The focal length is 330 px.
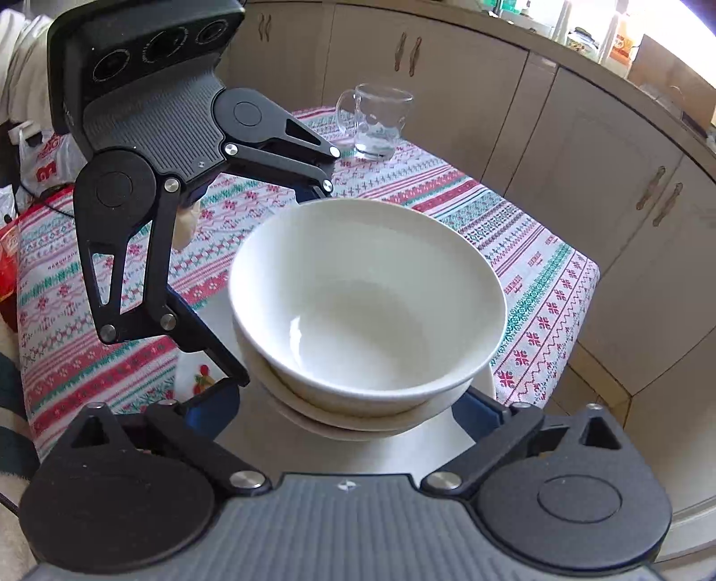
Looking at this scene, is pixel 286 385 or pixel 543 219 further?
pixel 543 219

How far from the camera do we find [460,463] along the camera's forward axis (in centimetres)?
6.2

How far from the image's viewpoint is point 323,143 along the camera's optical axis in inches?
7.62

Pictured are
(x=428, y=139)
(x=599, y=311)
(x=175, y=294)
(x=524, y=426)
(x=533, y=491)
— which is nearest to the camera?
(x=533, y=491)

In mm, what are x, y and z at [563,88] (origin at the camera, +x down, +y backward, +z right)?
(-541, -557, 536)

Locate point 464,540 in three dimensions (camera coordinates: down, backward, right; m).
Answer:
(0.035, -0.038, 0.018)

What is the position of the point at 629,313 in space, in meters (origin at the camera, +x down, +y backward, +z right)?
(0.020, -0.695, 0.808)

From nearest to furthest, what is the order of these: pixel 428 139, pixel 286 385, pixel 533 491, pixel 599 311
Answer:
pixel 533 491 < pixel 286 385 < pixel 599 311 < pixel 428 139

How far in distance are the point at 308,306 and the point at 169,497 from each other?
0.11 metres

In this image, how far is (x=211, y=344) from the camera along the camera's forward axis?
13.9 centimetres

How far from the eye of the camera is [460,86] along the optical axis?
30.16 inches

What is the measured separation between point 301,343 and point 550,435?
99 mm

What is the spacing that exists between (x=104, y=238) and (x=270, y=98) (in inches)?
64.56

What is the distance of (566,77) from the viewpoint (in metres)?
0.53

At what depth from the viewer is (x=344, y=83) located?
3.447ft

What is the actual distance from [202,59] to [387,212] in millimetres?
131

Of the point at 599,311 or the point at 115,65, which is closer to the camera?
the point at 115,65

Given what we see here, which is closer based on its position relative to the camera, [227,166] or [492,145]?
[227,166]

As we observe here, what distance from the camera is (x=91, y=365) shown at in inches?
7.58

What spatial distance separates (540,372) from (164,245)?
28.0 cm

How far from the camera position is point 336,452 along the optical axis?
0.515 ft

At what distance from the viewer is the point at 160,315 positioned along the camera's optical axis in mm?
126

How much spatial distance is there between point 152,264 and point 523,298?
1.021ft
